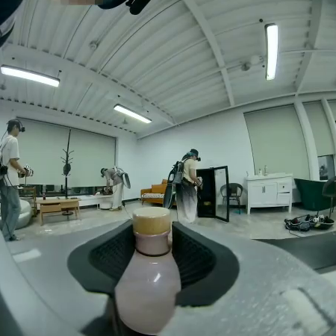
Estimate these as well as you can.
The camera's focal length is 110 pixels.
**Question:** From where this photo was taken, how far away is the point at (236, 94)?
**Answer:** Roughly 2.40 m.

**Question:** I need to know: is the point at (121, 128) nearer the camera than the point at (196, 140) is? True or false?
**Answer:** False.

**Question:** Give me the range from the camera to the point at (243, 181).
**Answer:** The point at (243, 181) sits about 2.58 m away.

**Question:** quick check: the point at (183, 118) or the point at (134, 183) closer to cam?
**Answer:** The point at (183, 118).

**Question:** What's the distance to the point at (221, 86) from the camera position?
**Answer:** Estimated at 2.16 m.

**Question:** How far apart are the point at (196, 140) and the point at (183, 118) in real space, point to point?
**Answer:** Somewhere around 0.82 m.

